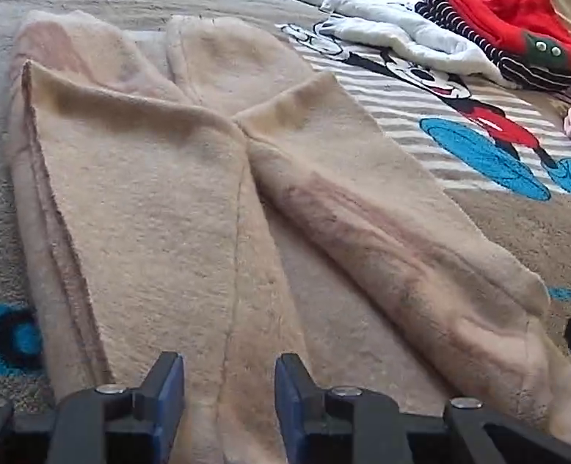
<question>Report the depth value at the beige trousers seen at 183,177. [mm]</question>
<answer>239 mm.</answer>
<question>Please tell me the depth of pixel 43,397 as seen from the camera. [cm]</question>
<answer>About 15.9 cm.</answer>
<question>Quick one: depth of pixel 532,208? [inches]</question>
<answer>14.9 in, roughly.</answer>
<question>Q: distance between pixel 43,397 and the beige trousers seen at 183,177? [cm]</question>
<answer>I'd say 11.6 cm.</answer>
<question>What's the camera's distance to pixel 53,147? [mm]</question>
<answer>I'd say 234 mm.</answer>
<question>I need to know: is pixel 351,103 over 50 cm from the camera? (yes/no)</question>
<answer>No.</answer>
